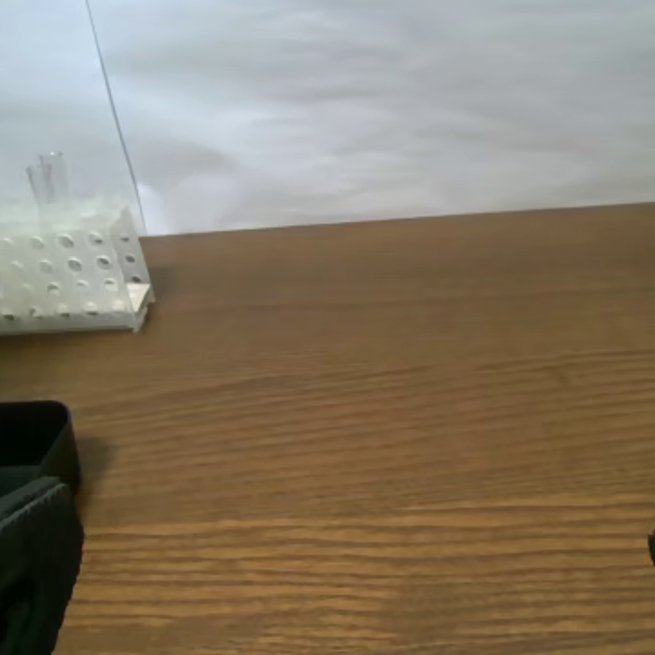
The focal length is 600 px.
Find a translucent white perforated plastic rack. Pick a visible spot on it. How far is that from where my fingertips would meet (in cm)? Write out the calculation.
Where the fingertips would meet: at (366, 516), depth ~ 9.9 cm
Translucent white perforated plastic rack: at (10, 272), depth ~ 44.5 cm
Ahead = object depth - fingertip depth = 44.5 - 9.9 = 34.6 cm
Right of the fingertips ~ -26.7 cm
Down from the fingertips ~ -7.7 cm
Straight-line distance = sqrt(ahead**2 + right**2 + down**2) = sqrt(34.6**2 + (-26.7)**2 + (-7.7)**2) = 44.4 cm
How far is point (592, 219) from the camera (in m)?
0.612
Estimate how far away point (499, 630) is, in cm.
25.6
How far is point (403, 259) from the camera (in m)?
0.559
